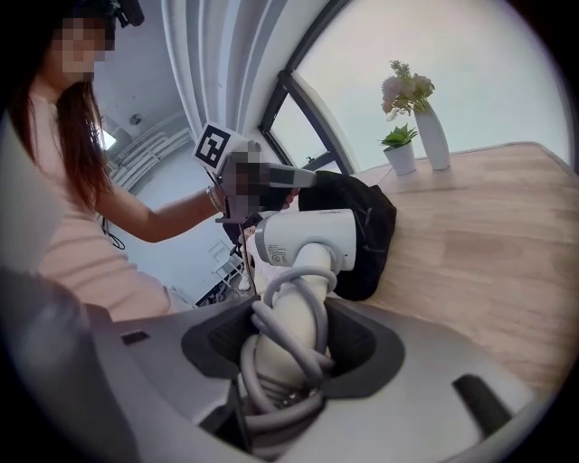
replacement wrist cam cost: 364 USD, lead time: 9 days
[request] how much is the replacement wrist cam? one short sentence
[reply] The replacement wrist cam costs 364 USD.
[request] Work out whether the spot at x=308, y=297 or the spot near x=303, y=240 is the more distant one.
[reply] spot near x=303, y=240
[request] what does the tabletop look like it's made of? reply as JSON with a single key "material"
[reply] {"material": "wood"}
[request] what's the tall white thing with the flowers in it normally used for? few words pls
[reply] Holding flowers
[request] For this image, determine the depth of the spot at x=225, y=257. Give it in inches.
[reply] 97.1
[request] Need to know the nearer one: the spot at x=282, y=203 or the spot at x=328, y=107.
[reply] spot at x=282, y=203
[request] Give me the depth of the spot at x=279, y=157. Give it in inches.
[reply] 73.3
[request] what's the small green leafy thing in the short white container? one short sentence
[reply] It's a small potted plant.
